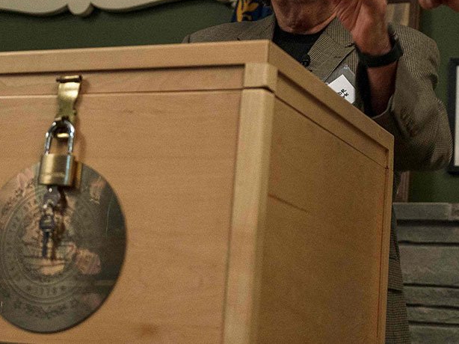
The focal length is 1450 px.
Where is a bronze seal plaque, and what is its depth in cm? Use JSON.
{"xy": [48, 254], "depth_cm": 164.6}
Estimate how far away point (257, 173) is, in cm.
159.3
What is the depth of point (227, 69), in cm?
163.7
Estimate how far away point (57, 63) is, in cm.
169.2
